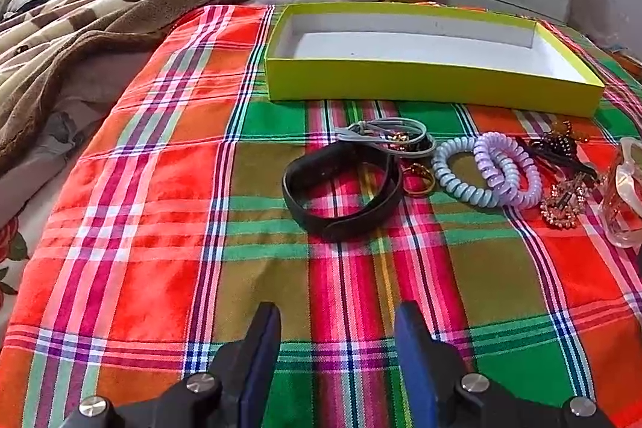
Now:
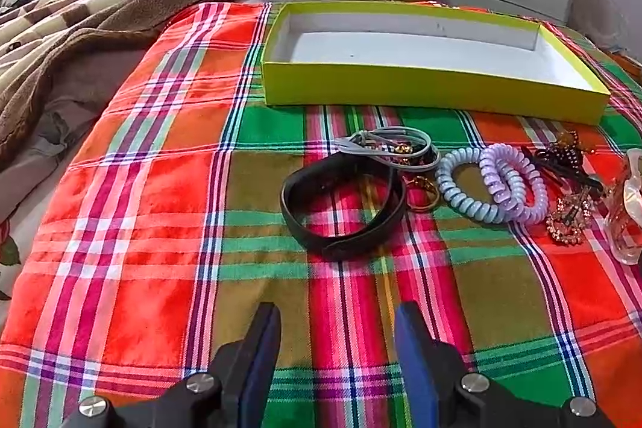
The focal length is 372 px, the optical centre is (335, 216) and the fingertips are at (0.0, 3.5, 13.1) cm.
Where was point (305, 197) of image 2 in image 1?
[306, 183]
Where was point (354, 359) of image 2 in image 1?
[352, 333]
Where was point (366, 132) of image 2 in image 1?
[365, 123]
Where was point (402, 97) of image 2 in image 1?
[401, 92]
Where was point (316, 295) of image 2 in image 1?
[315, 273]
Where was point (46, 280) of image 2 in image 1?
[56, 264]
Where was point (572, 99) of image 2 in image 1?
[567, 92]
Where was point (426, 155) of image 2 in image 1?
[422, 142]
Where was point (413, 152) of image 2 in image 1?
[409, 140]
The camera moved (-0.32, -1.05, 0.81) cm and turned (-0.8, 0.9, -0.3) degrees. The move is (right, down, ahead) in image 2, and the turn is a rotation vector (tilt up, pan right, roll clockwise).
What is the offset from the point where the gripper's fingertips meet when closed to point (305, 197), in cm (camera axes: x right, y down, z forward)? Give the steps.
Match in image 1: (306, 183)
Lens distortion: small
Corrected for the turn = (306, 183) rotated by (0.8, -0.9, 0.3) degrees = (300, 178)
Disparity in y = 178 - 197 = -19 px
Pixels from centre = 178 - 216 = -38 px
Depth = (focal length * move down - pixels from centre * move ahead) / disparity = (372 * (-1.05) - (-38) * 0.81) / (-19) = (-390.6 - (-30.78)) / (-19) = -359.82 / (-19) = 18.9 cm
Right of the camera = (x - centre x) * depth / focal length = (305 - 335) * 18.9 / 372 = -1.5 cm
Down from the camera = (y - centre y) * depth / focal length = (197 - 216) * 18.9 / 372 = -1.0 cm
Offset = (right, down, depth) - fingertips = (-1.5, -1.0, 18.9) - (0.0, 3.5, 13.1) = (-1.5, -4.5, 5.8) cm
Between the fingers? no
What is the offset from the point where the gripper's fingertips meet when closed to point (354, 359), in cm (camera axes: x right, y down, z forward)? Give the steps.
Match in image 1: (352, 333)
Lens distortion: too large to triangulate
Depth: about 13.9 cm
Right of the camera: about 0.7 cm
Down from the camera: about 5.7 cm
Offset = (right, down, depth) - fingertips = (0.7, 5.7, 13.9) - (0.0, 3.5, 13.1) = (0.7, 2.2, 0.8) cm
Between the fingers? no
